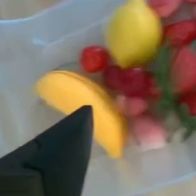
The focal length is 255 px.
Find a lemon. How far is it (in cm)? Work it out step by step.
Position in the image: (133, 30)
Opposite edges: (110, 52), (158, 14)
Span in pixels = √((158 - 110)² + (52 - 14)²) = 61 px
Real span ≈ 4.7 cm
Distance from the camera = focal length · real span / span in pixels = 255 · 4.7 / 61 = 19.6 cm
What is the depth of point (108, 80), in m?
0.199
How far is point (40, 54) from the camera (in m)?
0.245
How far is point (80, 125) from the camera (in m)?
0.083
